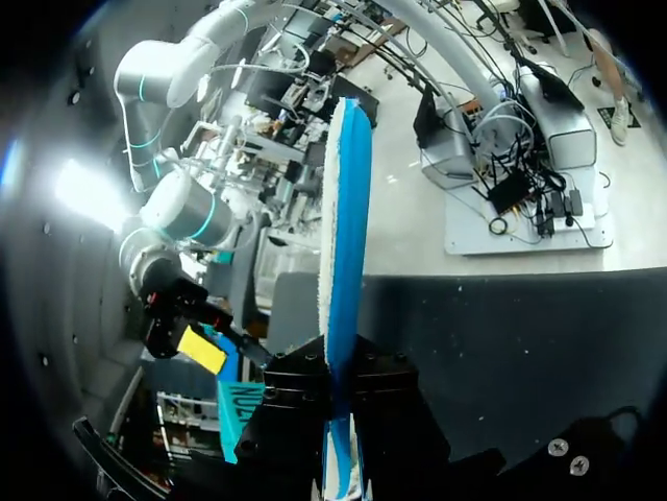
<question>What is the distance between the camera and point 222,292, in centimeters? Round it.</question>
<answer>Depth: 192 centimeters.</answer>
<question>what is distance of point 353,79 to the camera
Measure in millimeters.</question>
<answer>Looks like 2721 millimeters.</answer>
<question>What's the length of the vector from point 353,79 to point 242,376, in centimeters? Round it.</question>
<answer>Best guess: 408 centimeters.</answer>
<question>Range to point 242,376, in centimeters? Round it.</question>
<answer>It's 116 centimeters away.</answer>
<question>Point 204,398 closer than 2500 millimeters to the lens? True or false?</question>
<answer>True</answer>
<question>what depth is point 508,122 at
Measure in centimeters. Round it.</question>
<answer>Looks like 55 centimeters.</answer>
